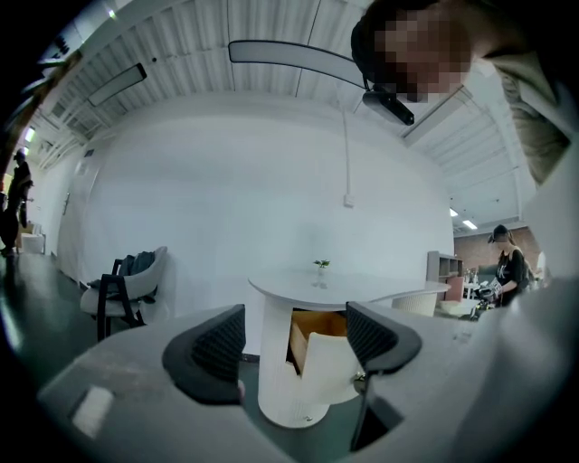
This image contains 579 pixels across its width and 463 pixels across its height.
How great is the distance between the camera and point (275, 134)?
102.5 centimetres

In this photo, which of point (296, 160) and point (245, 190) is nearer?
point (245, 190)

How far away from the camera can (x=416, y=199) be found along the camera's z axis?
3.953 ft

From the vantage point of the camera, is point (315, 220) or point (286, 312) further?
point (315, 220)

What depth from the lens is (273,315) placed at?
1.391 ft

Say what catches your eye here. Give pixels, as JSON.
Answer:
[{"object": "drawer", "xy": [330, 367]}]

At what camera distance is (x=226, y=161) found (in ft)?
3.047

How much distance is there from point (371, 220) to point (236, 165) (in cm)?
117.5

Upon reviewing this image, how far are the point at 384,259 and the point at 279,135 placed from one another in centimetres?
141.3

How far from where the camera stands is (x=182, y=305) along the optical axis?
74.0 cm

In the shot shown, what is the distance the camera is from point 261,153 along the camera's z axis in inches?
38.56

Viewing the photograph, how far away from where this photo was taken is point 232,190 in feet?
2.974

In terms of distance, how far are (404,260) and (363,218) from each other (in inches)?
24.15

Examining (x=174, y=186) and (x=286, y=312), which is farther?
(x=174, y=186)

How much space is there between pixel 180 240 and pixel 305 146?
1228 millimetres

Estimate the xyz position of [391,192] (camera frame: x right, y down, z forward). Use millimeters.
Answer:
(965, -414, 1138)

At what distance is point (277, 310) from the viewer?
1.365 ft

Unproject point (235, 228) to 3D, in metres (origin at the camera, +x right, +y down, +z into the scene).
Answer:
(-0.388, -0.039, 0.876)
